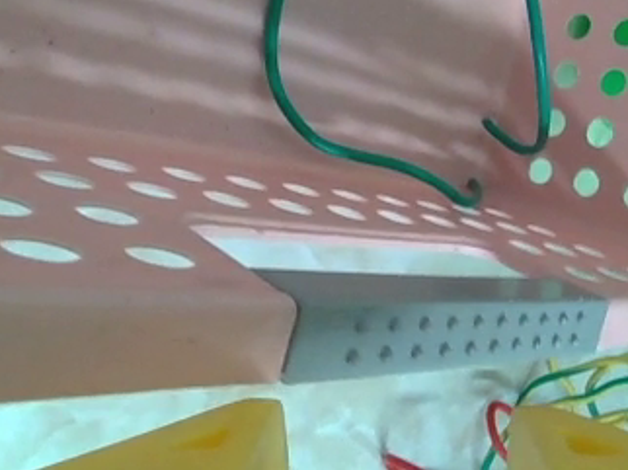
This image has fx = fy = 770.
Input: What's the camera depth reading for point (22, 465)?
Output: 17.3cm.
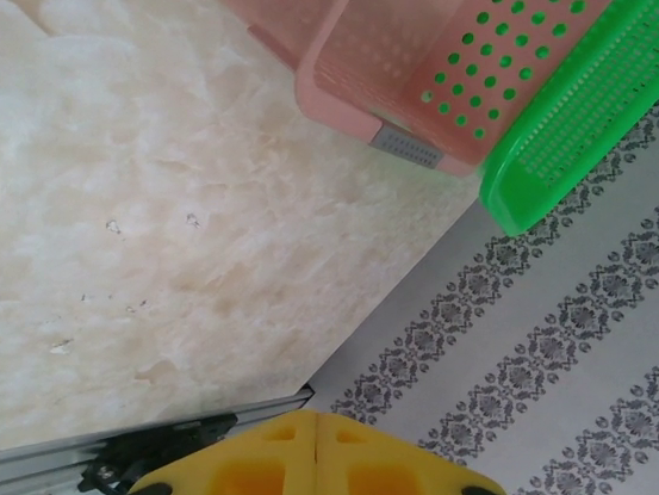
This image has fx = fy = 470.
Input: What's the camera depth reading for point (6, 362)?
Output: 26.1cm.
